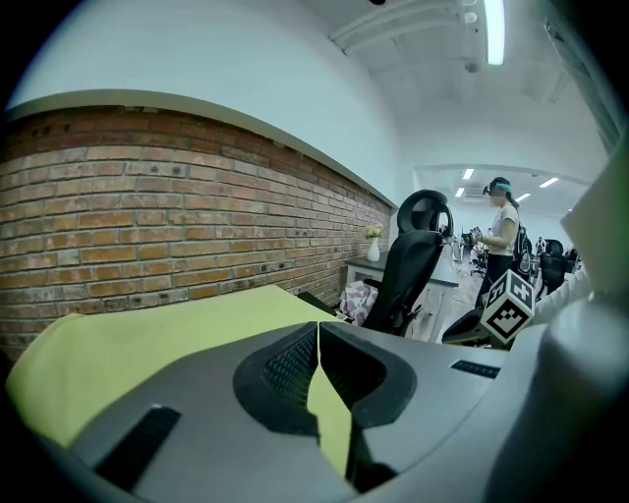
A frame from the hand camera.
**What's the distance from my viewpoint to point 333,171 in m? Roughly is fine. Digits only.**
1.01

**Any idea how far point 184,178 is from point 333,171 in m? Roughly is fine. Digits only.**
0.92

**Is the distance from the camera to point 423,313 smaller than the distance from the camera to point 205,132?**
No.

